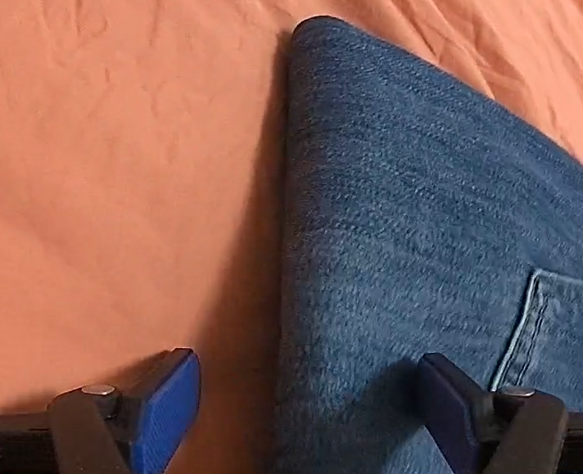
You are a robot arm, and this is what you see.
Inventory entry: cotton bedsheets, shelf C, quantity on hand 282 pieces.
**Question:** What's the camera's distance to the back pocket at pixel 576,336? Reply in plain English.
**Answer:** Estimated at 201 millimeters.

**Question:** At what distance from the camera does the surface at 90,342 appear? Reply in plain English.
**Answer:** Estimated at 127 millimeters.

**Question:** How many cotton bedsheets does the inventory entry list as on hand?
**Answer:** The entry lists 282 pieces on hand.

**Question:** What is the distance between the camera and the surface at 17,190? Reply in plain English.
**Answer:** Its depth is about 127 millimeters.

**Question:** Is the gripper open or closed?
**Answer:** It is open.

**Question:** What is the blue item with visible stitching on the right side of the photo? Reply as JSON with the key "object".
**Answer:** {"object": "folded denim garment"}

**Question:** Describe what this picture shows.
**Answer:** A folded piece of blue denim clothing lies on a wrinkled orange cloth, with two gripper fingers visible at the bottom of the view.

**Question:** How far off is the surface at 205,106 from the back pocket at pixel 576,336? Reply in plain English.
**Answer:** That's roughly 150 millimeters.

